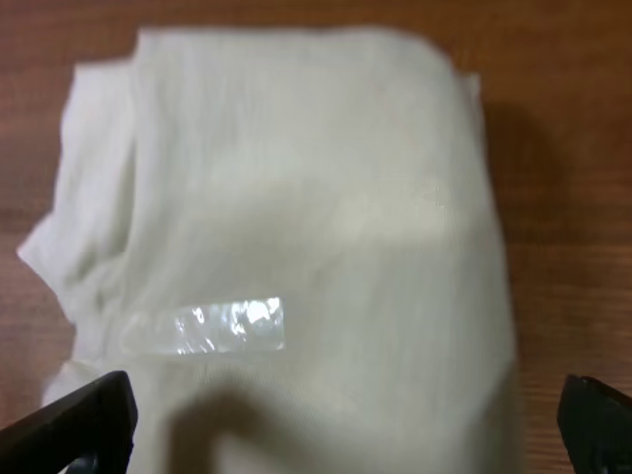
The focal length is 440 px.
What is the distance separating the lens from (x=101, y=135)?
14.3 cm

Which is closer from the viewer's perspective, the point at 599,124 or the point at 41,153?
the point at 599,124

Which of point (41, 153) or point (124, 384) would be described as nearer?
point (124, 384)

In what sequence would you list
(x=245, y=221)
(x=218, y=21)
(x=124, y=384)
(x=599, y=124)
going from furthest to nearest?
(x=218, y=21) → (x=599, y=124) → (x=245, y=221) → (x=124, y=384)

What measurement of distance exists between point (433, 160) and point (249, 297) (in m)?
0.059

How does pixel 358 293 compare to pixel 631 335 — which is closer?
pixel 358 293

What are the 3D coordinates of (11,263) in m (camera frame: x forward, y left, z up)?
(0.223, 0.143, -0.013)

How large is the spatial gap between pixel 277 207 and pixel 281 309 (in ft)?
0.085

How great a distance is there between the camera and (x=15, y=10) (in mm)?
273

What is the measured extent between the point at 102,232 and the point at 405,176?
9.4 cm

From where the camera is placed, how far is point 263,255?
0.113 m

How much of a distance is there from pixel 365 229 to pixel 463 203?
0.027 meters

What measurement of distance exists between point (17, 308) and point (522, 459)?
0.221 meters

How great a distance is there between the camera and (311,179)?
0.373ft

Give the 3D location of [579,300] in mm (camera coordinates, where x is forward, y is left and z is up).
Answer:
(143, -91, -22)

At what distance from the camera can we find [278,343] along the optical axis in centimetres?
10.8

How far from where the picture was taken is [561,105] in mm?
162

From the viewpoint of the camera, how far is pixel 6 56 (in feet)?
0.870

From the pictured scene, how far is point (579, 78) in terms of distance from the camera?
0.534 feet

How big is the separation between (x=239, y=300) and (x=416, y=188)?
0.053 metres

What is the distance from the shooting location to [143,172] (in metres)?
0.132

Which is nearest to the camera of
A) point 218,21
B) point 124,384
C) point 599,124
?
point 124,384

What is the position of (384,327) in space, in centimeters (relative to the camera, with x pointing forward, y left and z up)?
(10.2, -1.6, -2.1)
